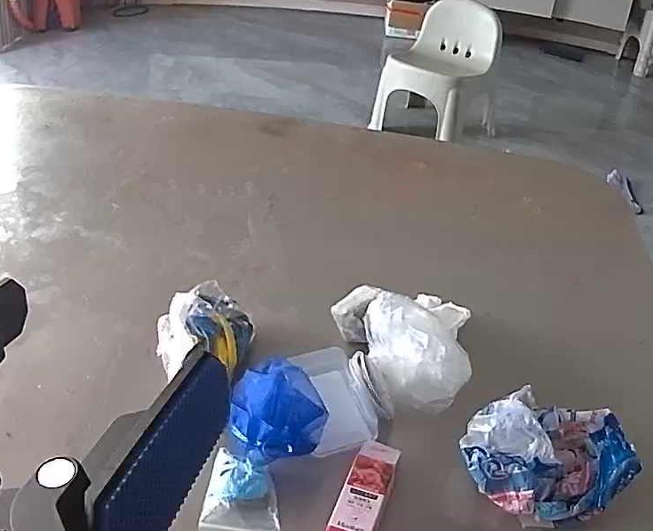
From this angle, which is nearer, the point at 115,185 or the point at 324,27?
the point at 115,185

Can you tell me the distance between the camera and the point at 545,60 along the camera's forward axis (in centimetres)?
259.5

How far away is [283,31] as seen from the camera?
2.674m

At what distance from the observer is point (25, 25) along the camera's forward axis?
8.428 ft

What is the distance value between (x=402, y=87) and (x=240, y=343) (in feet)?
4.327

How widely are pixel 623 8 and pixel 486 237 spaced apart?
2.659m

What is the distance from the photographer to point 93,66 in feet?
7.471

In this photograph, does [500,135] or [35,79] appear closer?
[500,135]

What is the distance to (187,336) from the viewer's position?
0.423m

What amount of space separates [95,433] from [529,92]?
2264mm

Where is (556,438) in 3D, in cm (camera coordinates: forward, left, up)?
(34.1, -15.2, -12.4)

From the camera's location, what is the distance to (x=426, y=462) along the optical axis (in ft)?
1.323

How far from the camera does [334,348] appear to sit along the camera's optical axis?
1.624 ft

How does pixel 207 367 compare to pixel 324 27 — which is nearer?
pixel 207 367

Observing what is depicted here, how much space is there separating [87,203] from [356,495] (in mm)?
514

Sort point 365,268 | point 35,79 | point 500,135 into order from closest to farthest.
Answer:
point 365,268 < point 500,135 < point 35,79

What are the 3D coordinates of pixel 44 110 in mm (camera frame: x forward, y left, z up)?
(871, 525, 255)

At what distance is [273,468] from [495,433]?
6.66 inches

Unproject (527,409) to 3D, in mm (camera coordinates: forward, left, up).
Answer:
(334, -127, -97)

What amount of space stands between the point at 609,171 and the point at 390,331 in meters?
1.587

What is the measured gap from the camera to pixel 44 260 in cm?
57.0

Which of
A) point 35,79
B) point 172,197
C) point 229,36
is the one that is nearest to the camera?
point 172,197

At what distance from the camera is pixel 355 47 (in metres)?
2.511
